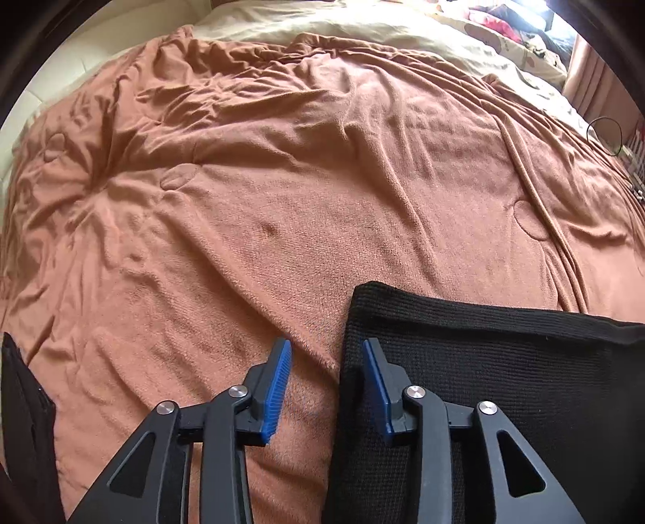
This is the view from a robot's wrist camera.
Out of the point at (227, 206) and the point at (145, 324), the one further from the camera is the point at (227, 206).
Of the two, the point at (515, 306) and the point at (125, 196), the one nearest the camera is the point at (515, 306).
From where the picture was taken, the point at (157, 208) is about 8.2 in away.
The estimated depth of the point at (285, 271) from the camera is 6.7 in.
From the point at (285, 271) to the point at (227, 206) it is 3.5 in.
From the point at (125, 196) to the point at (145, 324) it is 7.4 in.
